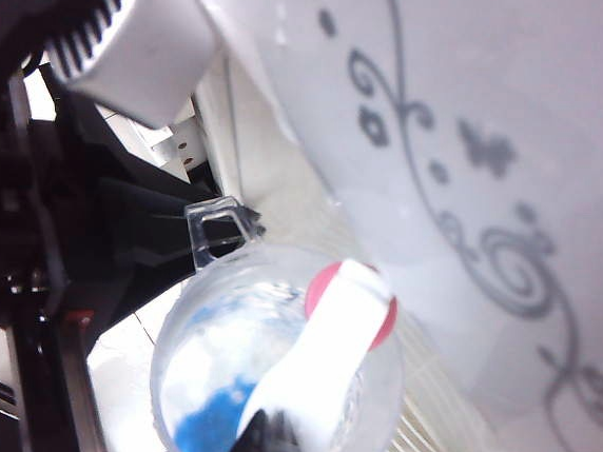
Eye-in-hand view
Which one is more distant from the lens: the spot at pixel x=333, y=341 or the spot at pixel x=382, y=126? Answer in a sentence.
The spot at pixel x=333, y=341 is farther.
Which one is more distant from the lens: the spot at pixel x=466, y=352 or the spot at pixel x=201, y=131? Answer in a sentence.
The spot at pixel x=201, y=131 is farther.
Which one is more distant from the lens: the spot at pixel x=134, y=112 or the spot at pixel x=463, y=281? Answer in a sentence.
The spot at pixel x=134, y=112 is farther.
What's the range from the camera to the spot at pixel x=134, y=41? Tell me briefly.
About 8.5 centimeters from the camera.
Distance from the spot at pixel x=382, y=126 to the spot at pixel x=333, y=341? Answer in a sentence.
They're about 5.4 centimeters apart.
